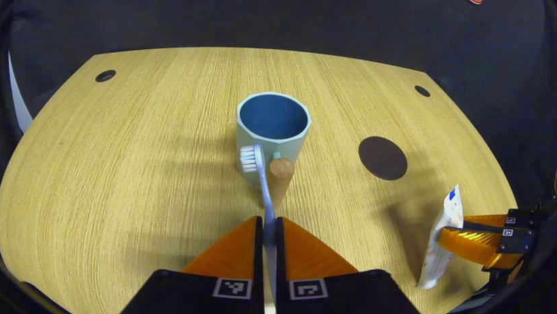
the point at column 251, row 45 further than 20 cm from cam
Yep.
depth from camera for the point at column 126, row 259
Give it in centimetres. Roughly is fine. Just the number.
17
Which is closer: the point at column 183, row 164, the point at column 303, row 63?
point at column 183, row 164
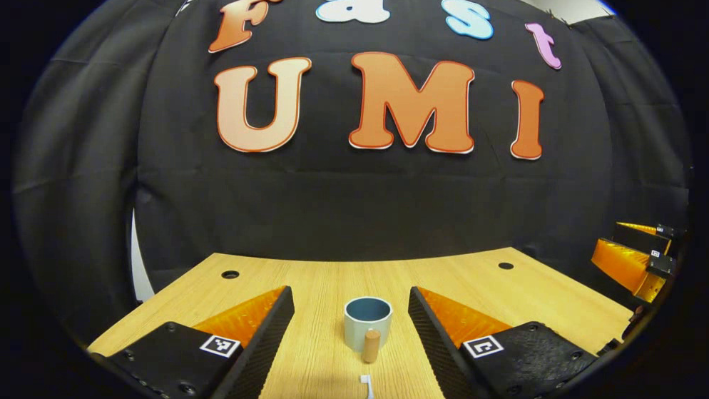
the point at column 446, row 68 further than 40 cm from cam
Yep.
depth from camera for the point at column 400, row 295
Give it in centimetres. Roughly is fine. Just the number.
51
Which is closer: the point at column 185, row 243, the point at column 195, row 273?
point at column 195, row 273
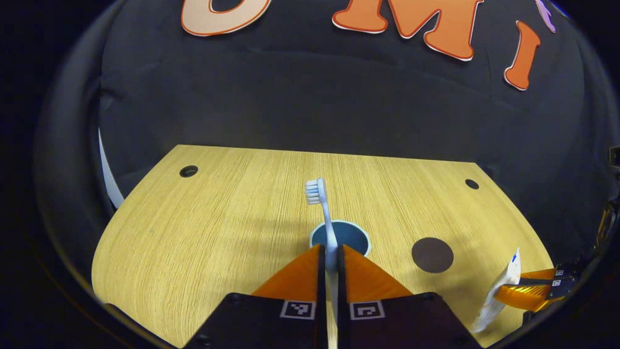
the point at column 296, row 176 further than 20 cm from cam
Yep.
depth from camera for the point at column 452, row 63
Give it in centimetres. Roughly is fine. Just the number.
33
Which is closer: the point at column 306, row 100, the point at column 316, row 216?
point at column 316, row 216
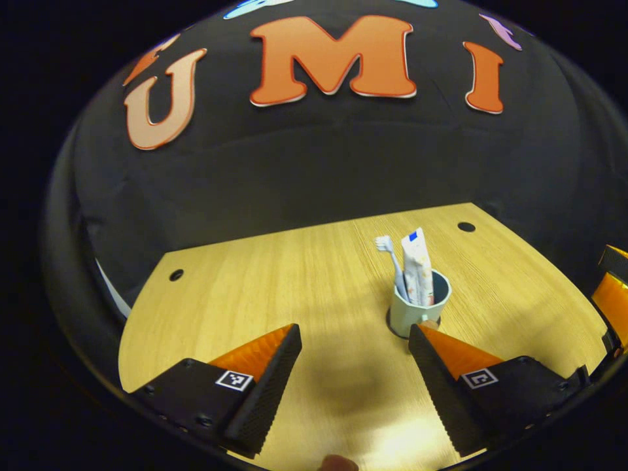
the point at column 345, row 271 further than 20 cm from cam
Yep.
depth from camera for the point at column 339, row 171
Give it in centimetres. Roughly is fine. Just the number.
48
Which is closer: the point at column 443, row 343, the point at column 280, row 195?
point at column 443, row 343
